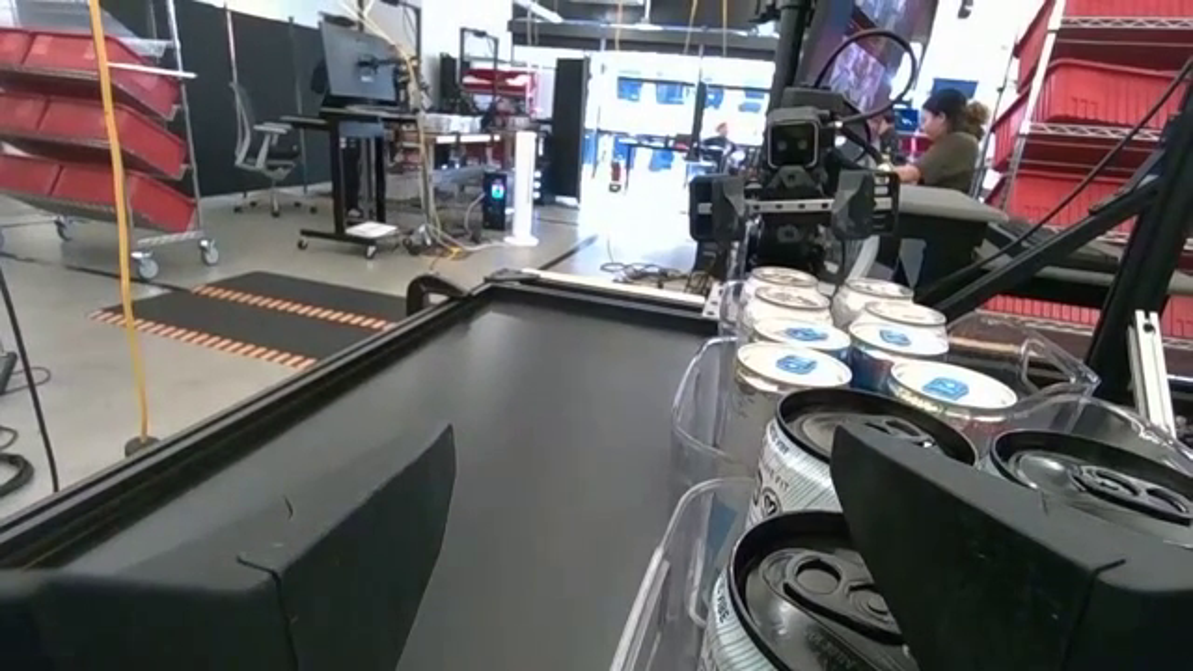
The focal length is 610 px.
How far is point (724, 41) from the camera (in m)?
4.644
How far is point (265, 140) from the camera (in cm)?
491.8
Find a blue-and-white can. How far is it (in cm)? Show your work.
Pixel: (789, 332)
Endpoints: (757, 323), (849, 346)
Apparent span = sqrt((849 - 757)^2 + (346 - 323)^2) = 95 px
Physical span: about 4.8 cm
Distance from the camera = focal length * physical span / apparent span = 610 * 4.8 / 95 = 30.8 cm
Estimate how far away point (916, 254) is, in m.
1.197
